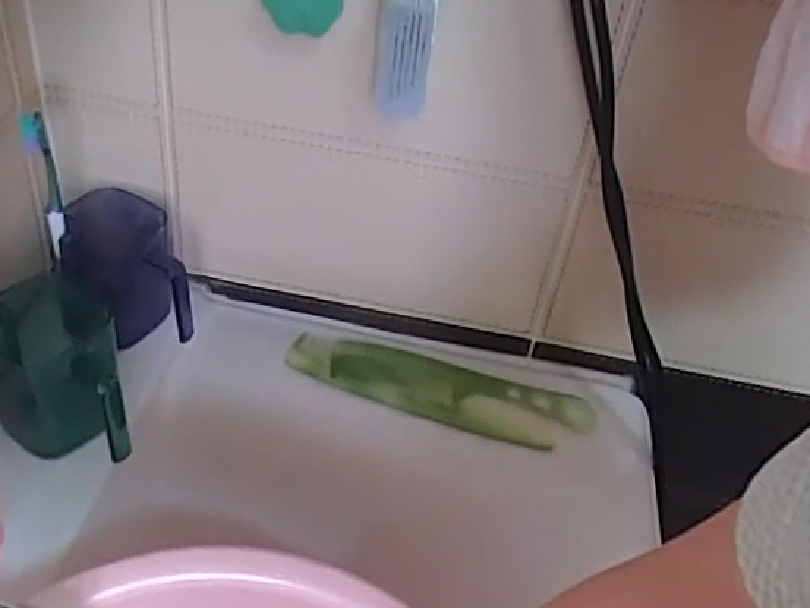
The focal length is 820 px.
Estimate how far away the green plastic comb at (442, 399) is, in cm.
64.8
